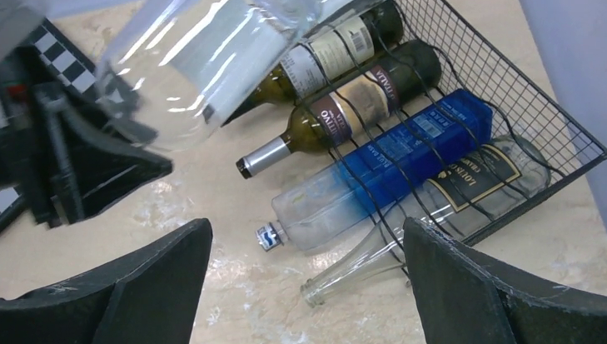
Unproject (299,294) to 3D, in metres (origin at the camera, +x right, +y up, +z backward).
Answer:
(-0.005, -0.157, -0.459)

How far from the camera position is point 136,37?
0.237 metres

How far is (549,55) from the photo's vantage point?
0.514 metres

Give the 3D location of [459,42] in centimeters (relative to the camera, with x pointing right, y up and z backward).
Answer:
(23.4, 19.4, -54.2)

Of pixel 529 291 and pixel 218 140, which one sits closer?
pixel 529 291

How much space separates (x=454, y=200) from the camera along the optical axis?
0.376 meters

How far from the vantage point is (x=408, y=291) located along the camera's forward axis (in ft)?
1.431

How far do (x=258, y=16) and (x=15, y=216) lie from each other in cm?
56.3

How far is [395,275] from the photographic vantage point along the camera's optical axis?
0.446 metres

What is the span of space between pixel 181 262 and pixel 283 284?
0.363 meters

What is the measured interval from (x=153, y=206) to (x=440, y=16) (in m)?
0.527

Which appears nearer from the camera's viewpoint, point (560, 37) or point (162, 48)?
point (162, 48)

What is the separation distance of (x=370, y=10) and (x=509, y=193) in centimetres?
29.4

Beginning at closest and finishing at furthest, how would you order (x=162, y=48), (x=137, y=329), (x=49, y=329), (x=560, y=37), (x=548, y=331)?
(x=548, y=331)
(x=49, y=329)
(x=137, y=329)
(x=162, y=48)
(x=560, y=37)

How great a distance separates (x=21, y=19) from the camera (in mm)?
161

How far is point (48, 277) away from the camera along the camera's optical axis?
21.00 inches

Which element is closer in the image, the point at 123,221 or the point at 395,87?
the point at 395,87

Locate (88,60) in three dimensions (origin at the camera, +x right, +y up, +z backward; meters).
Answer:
(-0.382, 0.198, -0.648)

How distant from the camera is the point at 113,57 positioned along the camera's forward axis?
0.236m

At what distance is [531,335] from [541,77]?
571 mm

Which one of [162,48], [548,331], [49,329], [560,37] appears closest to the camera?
[548,331]

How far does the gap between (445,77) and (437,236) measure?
46.9 centimetres

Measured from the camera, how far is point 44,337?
0.069 metres
